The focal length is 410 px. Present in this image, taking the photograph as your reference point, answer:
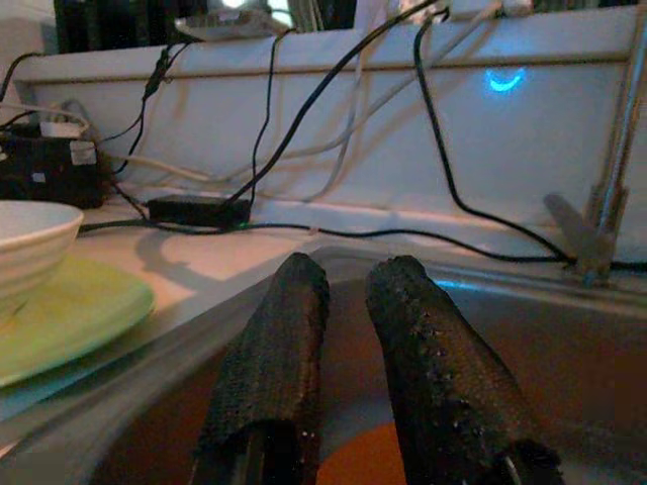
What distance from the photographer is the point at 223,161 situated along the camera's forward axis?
555mm

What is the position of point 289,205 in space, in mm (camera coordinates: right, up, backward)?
(-43, 43, -524)

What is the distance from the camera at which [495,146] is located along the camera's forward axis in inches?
16.16

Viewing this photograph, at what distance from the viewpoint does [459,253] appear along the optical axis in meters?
0.431

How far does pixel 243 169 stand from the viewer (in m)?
0.536

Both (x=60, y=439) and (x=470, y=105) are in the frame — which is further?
(x=470, y=105)

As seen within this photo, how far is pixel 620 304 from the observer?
12.96 inches

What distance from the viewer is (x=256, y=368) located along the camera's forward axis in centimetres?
6.3

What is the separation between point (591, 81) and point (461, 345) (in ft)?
1.331

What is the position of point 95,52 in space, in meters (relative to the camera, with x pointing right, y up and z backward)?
(-0.371, 0.306, -0.659)

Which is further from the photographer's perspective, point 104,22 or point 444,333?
point 104,22

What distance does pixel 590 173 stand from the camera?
382 millimetres

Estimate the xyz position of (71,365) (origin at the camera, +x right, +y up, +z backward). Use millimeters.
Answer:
(-139, -70, -223)

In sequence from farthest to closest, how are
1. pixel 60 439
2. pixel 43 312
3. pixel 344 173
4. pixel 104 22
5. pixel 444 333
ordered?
pixel 104 22 > pixel 344 173 > pixel 43 312 > pixel 60 439 > pixel 444 333

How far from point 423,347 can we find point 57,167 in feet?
2.133

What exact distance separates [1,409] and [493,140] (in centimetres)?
43.0

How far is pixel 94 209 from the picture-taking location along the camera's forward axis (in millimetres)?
610

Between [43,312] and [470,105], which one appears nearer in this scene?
[43,312]

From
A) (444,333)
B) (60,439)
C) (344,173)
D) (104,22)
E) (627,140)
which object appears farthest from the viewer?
(104,22)

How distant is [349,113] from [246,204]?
17.7 cm

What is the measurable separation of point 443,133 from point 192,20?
0.315m

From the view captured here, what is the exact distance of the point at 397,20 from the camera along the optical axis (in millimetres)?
411

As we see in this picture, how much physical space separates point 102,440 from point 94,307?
0.410 ft
